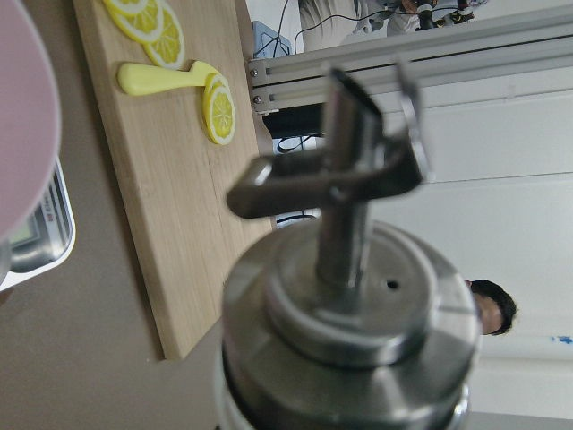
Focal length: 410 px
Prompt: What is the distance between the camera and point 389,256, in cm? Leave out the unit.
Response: 14.4

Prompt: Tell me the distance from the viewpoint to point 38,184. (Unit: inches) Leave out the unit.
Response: 4.1

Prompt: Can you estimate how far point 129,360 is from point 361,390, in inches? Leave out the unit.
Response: 9.5

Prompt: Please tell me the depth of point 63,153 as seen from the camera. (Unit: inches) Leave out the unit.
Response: 10.2

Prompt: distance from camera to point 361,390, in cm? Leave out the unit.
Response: 11.5

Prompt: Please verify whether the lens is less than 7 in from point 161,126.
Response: Nope.

